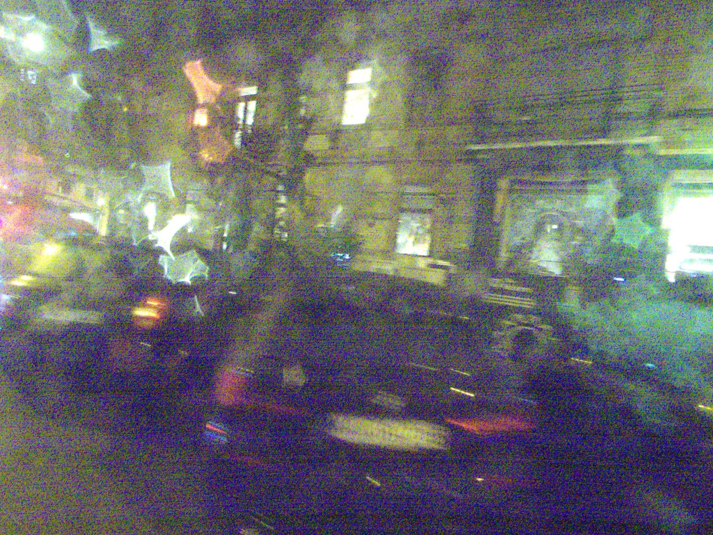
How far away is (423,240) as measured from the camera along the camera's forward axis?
17.1m

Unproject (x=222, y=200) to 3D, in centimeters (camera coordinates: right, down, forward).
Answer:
(-494, -238, 1623)

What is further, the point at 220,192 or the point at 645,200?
the point at 220,192

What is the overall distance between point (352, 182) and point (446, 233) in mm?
3444

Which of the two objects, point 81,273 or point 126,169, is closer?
point 81,273

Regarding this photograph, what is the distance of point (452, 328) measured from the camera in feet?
7.72

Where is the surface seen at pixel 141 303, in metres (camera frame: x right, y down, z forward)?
(-1.92, 0.31, 3.88)

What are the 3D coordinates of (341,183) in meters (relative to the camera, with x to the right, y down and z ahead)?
(-0.47, -2.50, 13.65)

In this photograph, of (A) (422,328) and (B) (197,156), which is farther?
(B) (197,156)

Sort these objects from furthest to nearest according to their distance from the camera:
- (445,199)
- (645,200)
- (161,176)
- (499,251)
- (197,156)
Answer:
(161,176), (197,156), (445,199), (499,251), (645,200)

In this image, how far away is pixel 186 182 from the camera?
17363mm

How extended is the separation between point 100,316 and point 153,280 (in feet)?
1.74

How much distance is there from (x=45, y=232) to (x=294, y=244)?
458cm

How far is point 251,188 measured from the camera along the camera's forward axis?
13.0m

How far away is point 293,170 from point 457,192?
14.3ft

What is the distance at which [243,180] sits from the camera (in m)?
12.9

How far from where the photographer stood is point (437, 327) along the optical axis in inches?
88.0

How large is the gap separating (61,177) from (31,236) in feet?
42.7

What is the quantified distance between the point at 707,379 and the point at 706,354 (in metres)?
0.13

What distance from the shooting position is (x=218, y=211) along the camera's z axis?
16233 millimetres

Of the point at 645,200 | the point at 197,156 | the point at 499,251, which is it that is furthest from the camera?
the point at 197,156

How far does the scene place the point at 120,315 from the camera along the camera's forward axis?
3.83 m

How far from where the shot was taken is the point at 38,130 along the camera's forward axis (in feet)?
53.1
